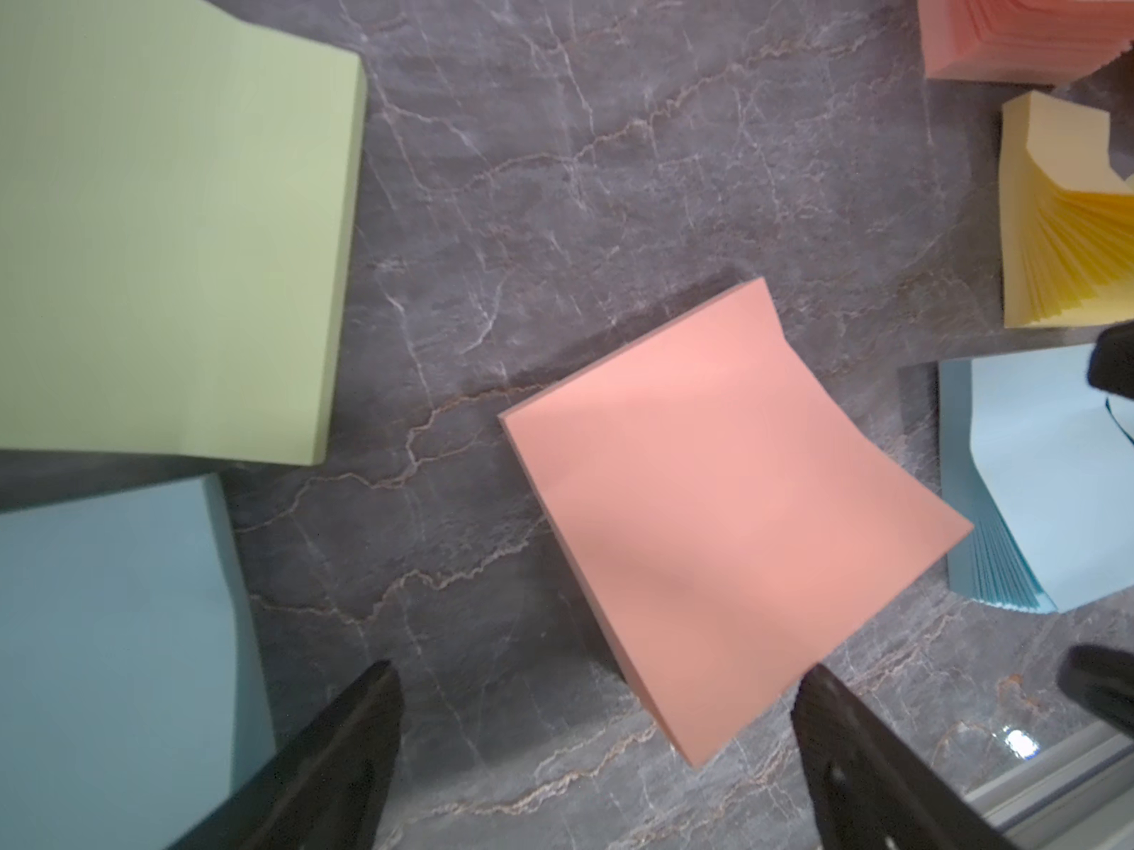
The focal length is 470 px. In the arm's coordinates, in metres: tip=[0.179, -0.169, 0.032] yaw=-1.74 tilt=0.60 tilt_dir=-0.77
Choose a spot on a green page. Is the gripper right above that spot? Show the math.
Green page: pixel (129, 146)
Where the gripper would land: (556, 640)
Error right in the image ≈ -0.078 m
Error up in the image ≈ 0.093 m
Image right, in the arm's axes = (cos(yaw), sin(yaw)) = (cos(-1.74), sin(-1.74)) = (-0.168, -0.986)
Image up, in the arm's axes = (-sin(yaw), cos(yaw)) = (0.986, -0.168)
Move = error right * image right + error up * image up = -0.078 * (-0.168, -0.986) + 0.093 * (0.986, -0.168) = (0.105, 0.061) m
Goal = tip + move = (0.179, -0.169) + (0.105, 0.061) = (0.284, -0.108) m
Length of the move = sqrt(0.105^2 + 0.061^2) = 0.121 m
Lined up (within 0.02 m)? 0.121 >= 0.02, so no
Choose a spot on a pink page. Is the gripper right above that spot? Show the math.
Pink page: pixel (743, 526)
Where the gripper would land: (556, 640)
Error right in the image ≈ 0.037 m
Error up in the image ≈ 0.028 m
Image right, in the arm's axes = (cos(yaw), sin(yaw)) = (cos(-1.74), sin(-1.74)) = (-0.168, -0.986)
Image up, in the arm's axes = (-sin(yaw), cos(yaw)) = (0.986, -0.168)
Move = error right * image right + error up * image up = 0.037 * (-0.168, -0.986) + 0.028 * (0.986, -0.168) = (0.021, -0.041) m
Goal = tip + move = (0.179, -0.169) + (0.021, -0.041) = (0.200, -0.210) m
Length of the move = sqrt(0.021^2 + (-0.041)^2) = 0.046 m
Lined up (within 0.02 m)? 0.046 >= 0.02, so no
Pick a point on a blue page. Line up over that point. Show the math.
Blue page: pixel (1102, 533)
Where the gripper would land: (556, 640)
Error right in the image ≈ 0.173 m
Error up in the image ≈ 0.017 m
Image right, in the arm's axes = (cos(yaw), sin(yaw)) = (cos(-1.74), sin(-1.74)) = (-0.168, -0.986)
Image up, in the arm's axes = (-sin(yaw), cos(yaw)) = (0.986, -0.168)
Move = error right * image right + error up * image up = 0.173 * (-0.168, -0.986) + 0.017 * (0.986, -0.168) = (-0.012, -0.173) m
Goal = tip + move = (0.179, -0.169) + (-0.012, -0.173) = (0.167, -0.342) m
Length of the move = sqrt((-0.012)^2 + (-0.173)^2) = 0.173 m
Lined up already (within 0.02 m)? 0.173 >= 0.02, so no
